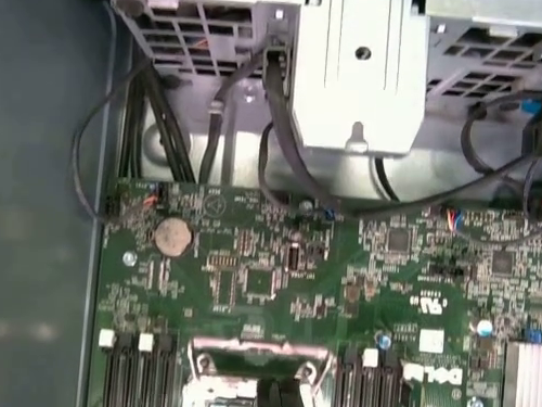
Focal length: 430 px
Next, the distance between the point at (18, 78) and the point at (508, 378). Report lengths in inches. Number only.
10.7
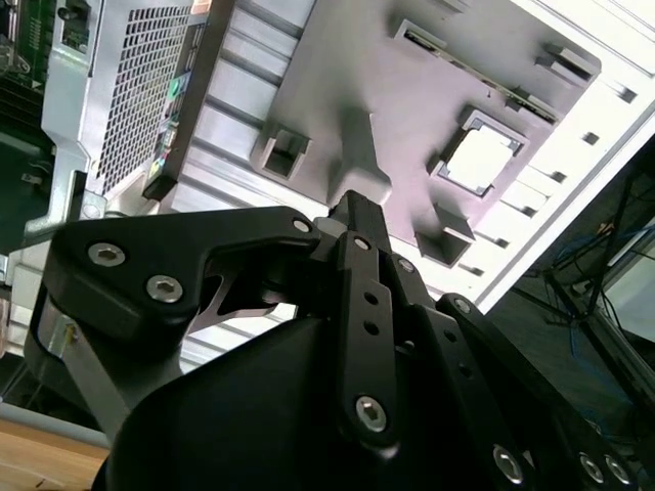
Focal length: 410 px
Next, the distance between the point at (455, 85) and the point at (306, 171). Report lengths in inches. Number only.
5.6
